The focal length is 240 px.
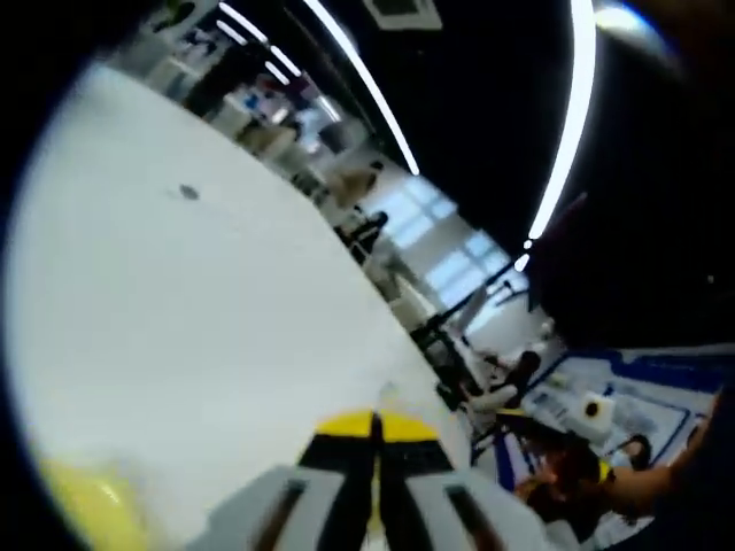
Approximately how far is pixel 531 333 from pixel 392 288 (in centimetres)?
267.1

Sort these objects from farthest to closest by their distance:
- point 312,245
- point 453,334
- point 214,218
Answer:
point 453,334 > point 312,245 > point 214,218

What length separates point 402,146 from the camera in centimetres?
400.7

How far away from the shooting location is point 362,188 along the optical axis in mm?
2986

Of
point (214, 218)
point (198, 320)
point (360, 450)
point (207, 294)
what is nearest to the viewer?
point (360, 450)

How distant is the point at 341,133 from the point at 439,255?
274.5 centimetres

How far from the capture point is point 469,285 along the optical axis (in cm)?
411.2

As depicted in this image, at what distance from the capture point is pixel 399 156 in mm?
4890

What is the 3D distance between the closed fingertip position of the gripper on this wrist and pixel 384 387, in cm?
27.7

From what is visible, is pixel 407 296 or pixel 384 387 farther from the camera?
pixel 407 296

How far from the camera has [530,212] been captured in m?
3.021

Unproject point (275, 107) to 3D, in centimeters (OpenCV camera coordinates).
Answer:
(-132.6, -244.8, 213.8)

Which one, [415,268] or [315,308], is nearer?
[315,308]

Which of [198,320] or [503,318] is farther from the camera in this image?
[503,318]

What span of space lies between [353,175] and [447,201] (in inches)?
93.19

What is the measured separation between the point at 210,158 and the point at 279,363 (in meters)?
0.477

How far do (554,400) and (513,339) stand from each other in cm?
154.6

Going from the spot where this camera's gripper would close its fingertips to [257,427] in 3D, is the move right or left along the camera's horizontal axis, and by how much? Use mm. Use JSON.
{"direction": "left", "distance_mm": 91}

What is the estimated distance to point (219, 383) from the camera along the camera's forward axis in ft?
0.483

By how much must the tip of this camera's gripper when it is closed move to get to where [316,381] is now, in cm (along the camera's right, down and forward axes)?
(-6.7, 4.4, 13.0)

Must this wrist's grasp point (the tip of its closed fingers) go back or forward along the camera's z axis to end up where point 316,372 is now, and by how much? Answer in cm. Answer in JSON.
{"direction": "forward", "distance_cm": 14.1}

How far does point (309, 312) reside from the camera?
1.156ft

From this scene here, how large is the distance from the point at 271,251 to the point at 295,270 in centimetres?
5.7

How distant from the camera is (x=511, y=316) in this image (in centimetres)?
372.9

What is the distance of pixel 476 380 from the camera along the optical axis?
71.9 centimetres

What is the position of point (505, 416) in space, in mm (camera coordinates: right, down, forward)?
(167, 155, 256)

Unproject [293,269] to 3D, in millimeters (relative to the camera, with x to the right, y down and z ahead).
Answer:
(-150, -51, 403)
